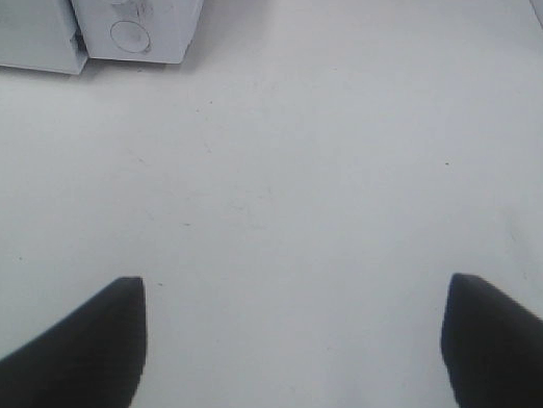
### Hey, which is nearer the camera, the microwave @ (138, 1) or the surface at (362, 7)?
The microwave @ (138, 1).

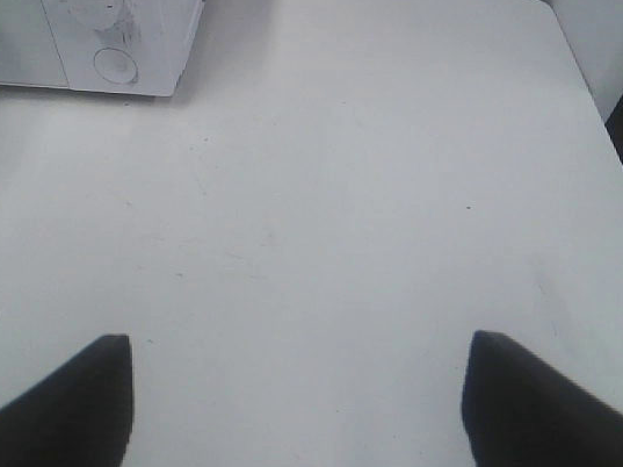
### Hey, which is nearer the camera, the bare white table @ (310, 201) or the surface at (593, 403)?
The surface at (593, 403).

